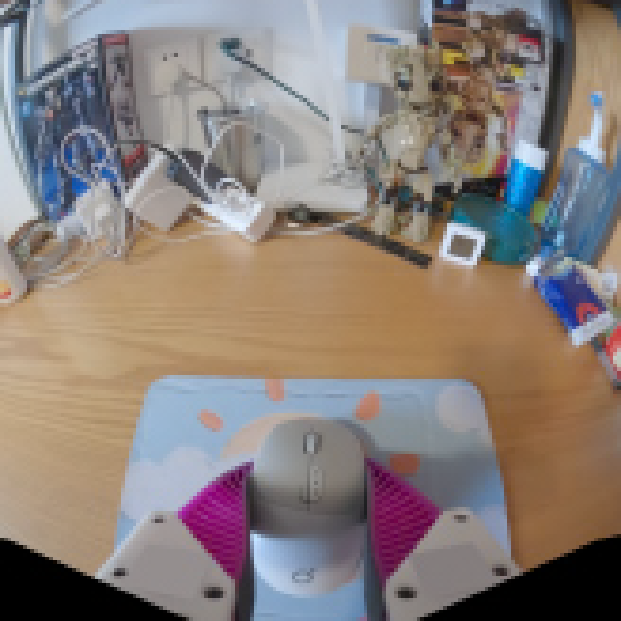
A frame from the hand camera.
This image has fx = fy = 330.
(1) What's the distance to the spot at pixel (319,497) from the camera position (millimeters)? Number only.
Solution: 121
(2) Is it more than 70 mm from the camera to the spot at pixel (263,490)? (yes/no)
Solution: Yes
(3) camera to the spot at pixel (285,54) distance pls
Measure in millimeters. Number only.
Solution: 354
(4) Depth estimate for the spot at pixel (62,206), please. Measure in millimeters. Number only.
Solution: 415
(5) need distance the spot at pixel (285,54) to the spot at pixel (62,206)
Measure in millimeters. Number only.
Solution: 422
